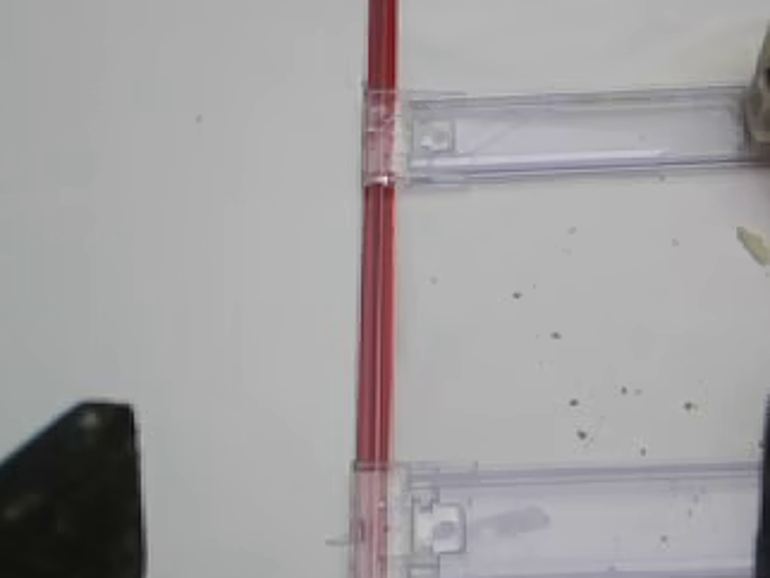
To be level with the red strip at column 376, row 170, the gripper must still advance 28 centimetres.
Relative to my fingers, the red strip at column 376, row 170 is on my left.
